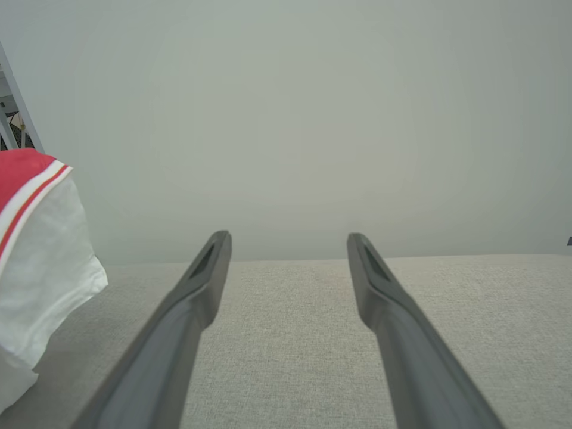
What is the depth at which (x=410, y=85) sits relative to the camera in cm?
44.6

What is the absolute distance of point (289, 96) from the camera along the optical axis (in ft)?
1.60

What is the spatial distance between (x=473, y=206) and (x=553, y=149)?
137mm

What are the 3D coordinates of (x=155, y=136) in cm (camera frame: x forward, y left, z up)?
(57.0, 25.9, 15.4)

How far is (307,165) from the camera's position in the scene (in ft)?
1.74

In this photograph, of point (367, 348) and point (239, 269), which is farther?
point (239, 269)

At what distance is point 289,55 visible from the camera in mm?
462

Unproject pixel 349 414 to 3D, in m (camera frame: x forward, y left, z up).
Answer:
(0.210, -0.046, -0.144)

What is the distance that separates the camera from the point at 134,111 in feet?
1.82

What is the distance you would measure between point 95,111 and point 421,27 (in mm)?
603

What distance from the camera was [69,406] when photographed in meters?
0.23

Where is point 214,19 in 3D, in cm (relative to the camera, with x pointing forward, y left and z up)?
(46.0, 11.4, 31.4)

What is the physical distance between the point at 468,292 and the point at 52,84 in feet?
2.63

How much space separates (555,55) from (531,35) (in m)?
0.04

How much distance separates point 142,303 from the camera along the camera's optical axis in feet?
1.15

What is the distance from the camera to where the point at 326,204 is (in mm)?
555

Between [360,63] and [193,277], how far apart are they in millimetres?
462

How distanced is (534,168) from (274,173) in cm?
42.2

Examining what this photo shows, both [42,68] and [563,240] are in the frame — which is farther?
[42,68]

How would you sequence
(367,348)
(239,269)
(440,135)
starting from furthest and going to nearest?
1. (440,135)
2. (239,269)
3. (367,348)

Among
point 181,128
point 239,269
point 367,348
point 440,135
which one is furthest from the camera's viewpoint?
point 181,128

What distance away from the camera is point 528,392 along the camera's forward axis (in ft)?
0.71

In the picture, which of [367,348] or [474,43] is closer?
[367,348]
